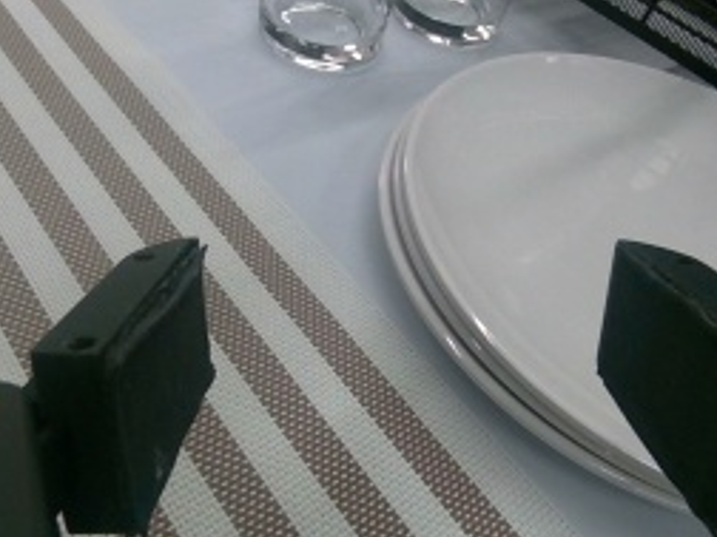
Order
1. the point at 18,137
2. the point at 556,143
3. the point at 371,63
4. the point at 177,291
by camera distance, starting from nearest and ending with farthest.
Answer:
the point at 177,291 < the point at 18,137 < the point at 556,143 < the point at 371,63

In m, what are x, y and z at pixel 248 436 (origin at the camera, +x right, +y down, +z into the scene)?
(-0.028, 0.043, 0.157)

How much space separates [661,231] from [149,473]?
224 millimetres

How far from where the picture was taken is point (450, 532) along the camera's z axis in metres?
0.151

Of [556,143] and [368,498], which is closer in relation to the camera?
[368,498]

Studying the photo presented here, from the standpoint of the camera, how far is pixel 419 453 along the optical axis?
163mm

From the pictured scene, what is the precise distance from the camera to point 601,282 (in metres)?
0.215

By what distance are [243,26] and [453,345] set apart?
192mm

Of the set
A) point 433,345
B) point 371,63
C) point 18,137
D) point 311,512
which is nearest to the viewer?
point 311,512

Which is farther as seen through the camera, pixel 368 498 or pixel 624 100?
pixel 624 100

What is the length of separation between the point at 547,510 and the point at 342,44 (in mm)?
200

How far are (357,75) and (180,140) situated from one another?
0.090 meters

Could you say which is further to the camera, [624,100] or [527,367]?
[624,100]

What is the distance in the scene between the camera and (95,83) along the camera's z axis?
9.33 inches

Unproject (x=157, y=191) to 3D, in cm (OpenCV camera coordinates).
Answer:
(-6.6, -2.5, 20.6)

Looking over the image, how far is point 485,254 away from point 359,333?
2.04 inches

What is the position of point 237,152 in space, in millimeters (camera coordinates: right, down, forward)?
(-44, -43, 228)

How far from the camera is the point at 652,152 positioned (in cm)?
27.0

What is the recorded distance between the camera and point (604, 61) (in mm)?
274

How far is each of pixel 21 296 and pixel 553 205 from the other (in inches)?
7.19

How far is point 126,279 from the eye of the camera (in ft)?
0.285

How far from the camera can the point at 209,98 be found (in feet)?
0.805

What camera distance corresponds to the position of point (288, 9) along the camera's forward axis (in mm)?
261
